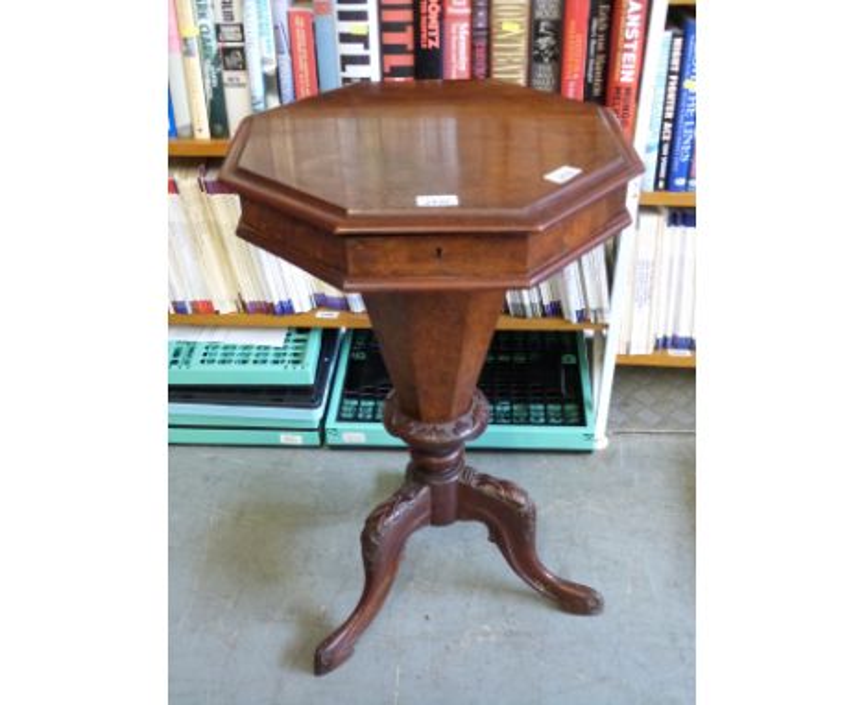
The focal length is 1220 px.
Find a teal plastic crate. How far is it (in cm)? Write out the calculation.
Position in the image: (506, 379)
Edges: (331, 397), (589, 392)
Span in pixels = sqrt((589 - 331)^2 + (397 - 392)^2) = 258 px
Actual span ≈ 40.1 cm
Distance = focal length * actual span / span in pixels = 1220 * 40.1 / 258 = 189.6 cm
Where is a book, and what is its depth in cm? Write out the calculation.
Position in the image: (684, 113)
Edges: (678, 191), (693, 17)
Span in pixels = sqrt((693 - 678)^2 + (191 - 17)^2) = 175 px
Actual span ≈ 23.1 cm
Distance = focal length * actual span / span in pixels = 1220 * 23.1 / 175 = 161.0 cm
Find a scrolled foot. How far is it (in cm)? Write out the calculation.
Position in the image: (377, 569)
Edges: (324, 674), (416, 484)
Span in pixels = sqrt((416 - 324)^2 + (674 - 484)^2) = 211 px
Actual span ≈ 26.7 cm
Distance = focal length * actual span / span in pixels = 1220 * 26.7 / 211 = 154.4 cm
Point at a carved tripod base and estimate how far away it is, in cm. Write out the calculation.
Position in the image: (445, 506)
Edges: (316, 650), (504, 480)
Span in pixels = sqrt((504 - 316)^2 + (650 - 480)^2) = 253 px
Actual span ≈ 32.2 cm
Distance = focal length * actual span / span in pixels = 1220 * 32.2 / 253 = 155.3 cm
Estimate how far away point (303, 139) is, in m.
1.293
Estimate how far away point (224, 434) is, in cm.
188.6
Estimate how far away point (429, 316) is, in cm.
130.7
